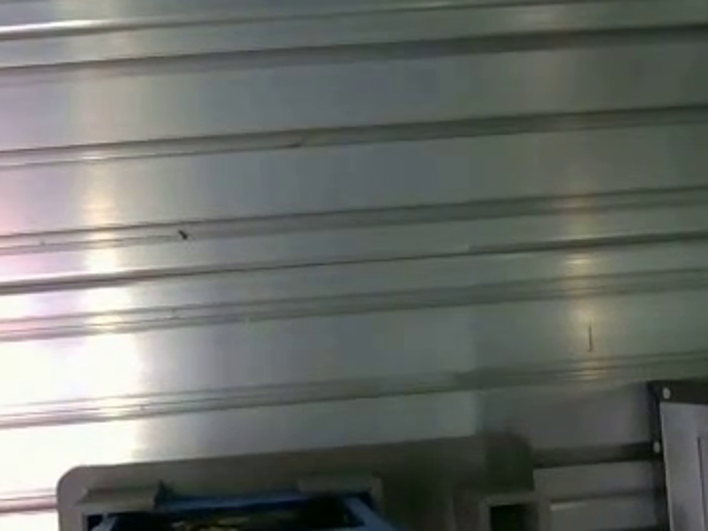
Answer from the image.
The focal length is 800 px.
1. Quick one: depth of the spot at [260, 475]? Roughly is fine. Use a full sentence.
Relative to the camera, the spot at [260, 475] sits at a depth of 357 millimeters.
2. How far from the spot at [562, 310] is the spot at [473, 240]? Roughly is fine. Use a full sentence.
The spot at [473, 240] and the spot at [562, 310] are 53 millimeters apart.
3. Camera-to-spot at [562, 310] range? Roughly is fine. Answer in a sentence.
The distance from the camera to the spot at [562, 310] comes out to 392 millimeters.
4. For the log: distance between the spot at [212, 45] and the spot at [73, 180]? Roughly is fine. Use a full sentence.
The distance separating the spot at [212, 45] and the spot at [73, 180] is roughly 91 millimeters.
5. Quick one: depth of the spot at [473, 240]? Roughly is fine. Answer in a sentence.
The distance from the camera to the spot at [473, 240] comes out to 390 millimeters.
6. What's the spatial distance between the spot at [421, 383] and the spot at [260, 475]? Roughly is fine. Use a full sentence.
The actual distance between the spot at [421, 383] and the spot at [260, 475] is close to 86 millimeters.
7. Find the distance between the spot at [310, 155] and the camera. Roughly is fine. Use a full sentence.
Measured from the camera, the spot at [310, 155] is 382 millimeters away.
